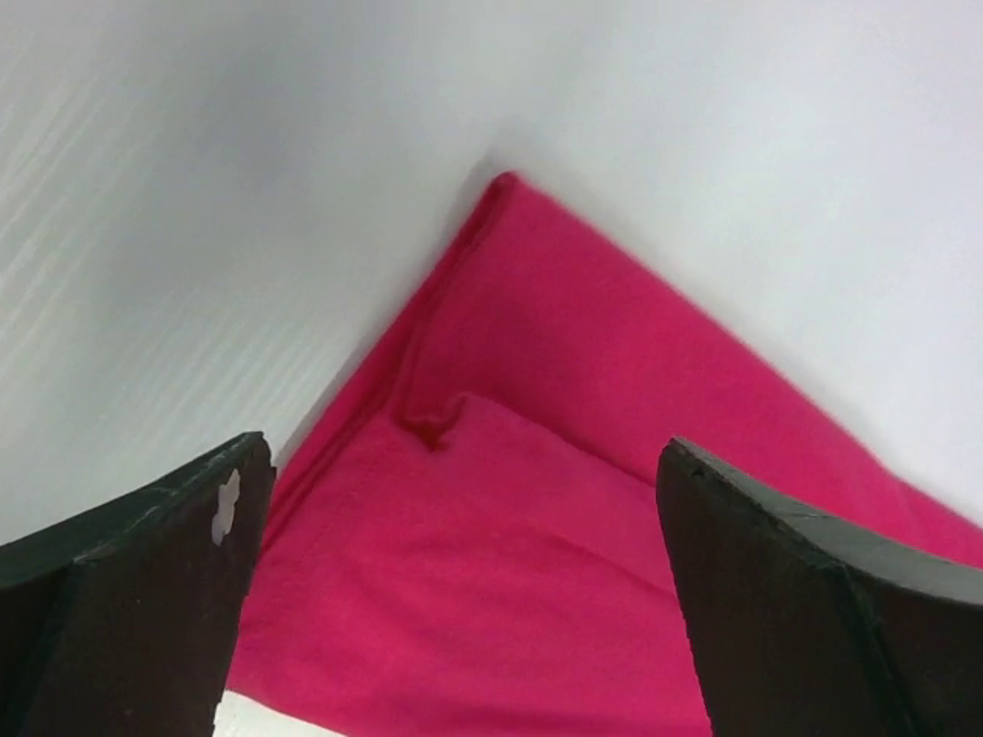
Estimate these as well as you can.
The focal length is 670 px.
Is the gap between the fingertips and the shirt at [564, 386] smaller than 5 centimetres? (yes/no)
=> no
